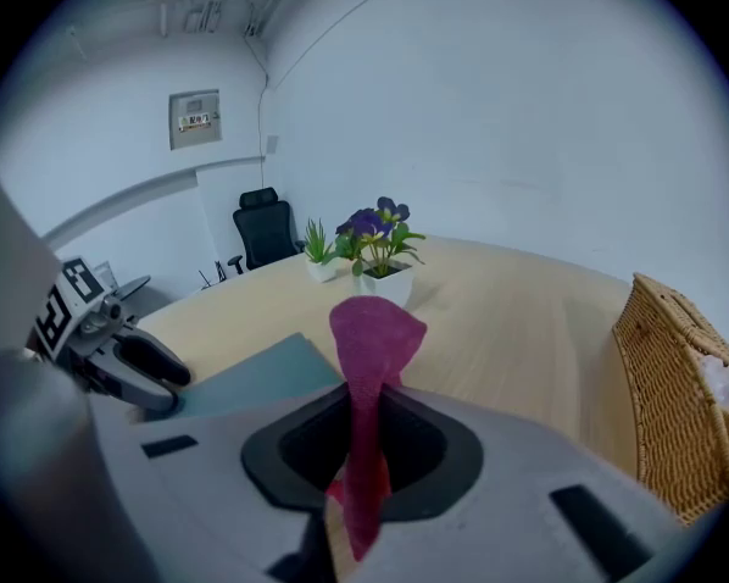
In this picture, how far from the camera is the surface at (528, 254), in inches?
19.1 inches.
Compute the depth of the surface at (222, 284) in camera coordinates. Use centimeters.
44.5 centimeters.
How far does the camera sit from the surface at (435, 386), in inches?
6.4 inches.
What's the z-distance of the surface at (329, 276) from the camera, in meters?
0.399 meters.
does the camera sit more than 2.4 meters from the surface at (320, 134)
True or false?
False.
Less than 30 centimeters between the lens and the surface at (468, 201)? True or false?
False.
